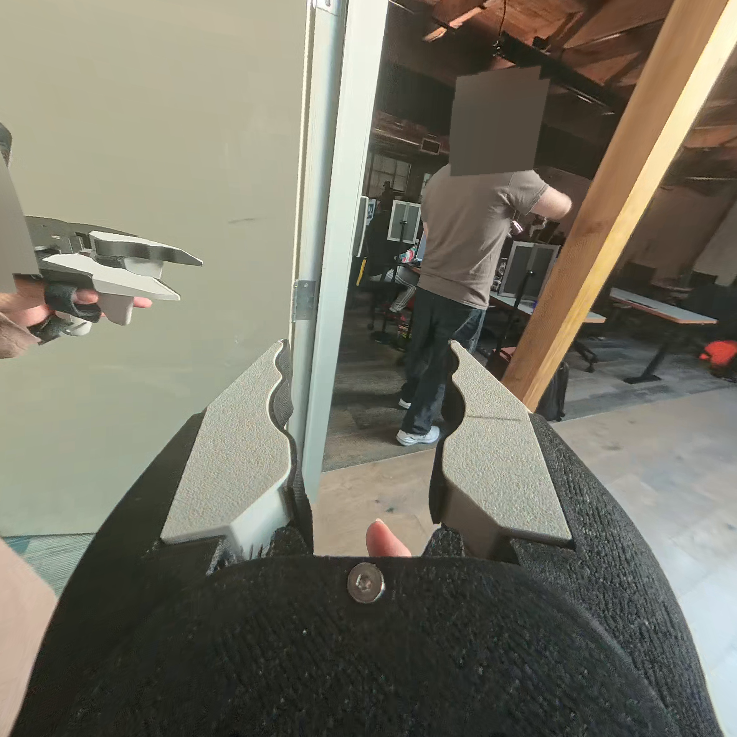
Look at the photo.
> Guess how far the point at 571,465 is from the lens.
0.074 meters
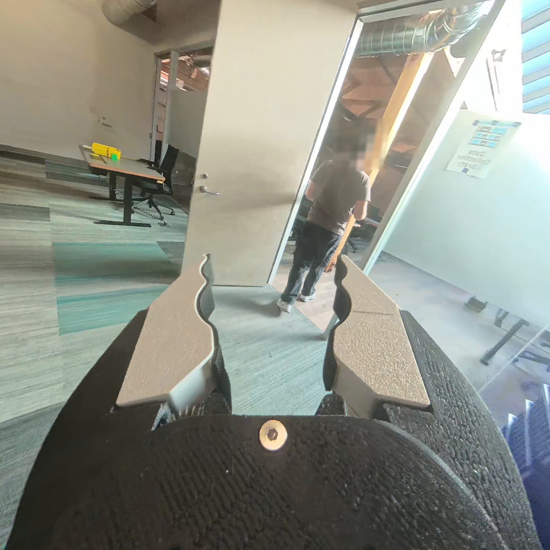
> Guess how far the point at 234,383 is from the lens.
1.434 meters
